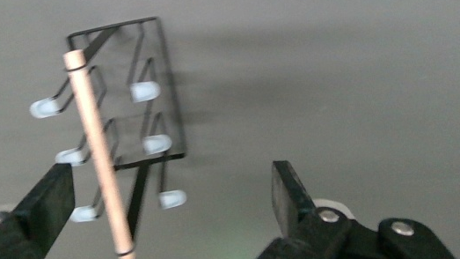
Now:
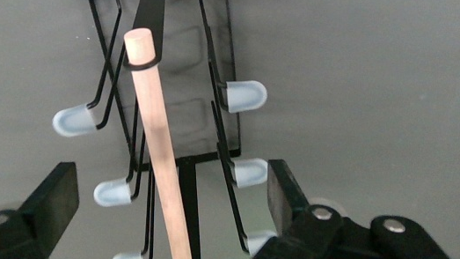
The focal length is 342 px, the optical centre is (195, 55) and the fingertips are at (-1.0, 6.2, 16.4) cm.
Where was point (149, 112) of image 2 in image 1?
[87, 107]
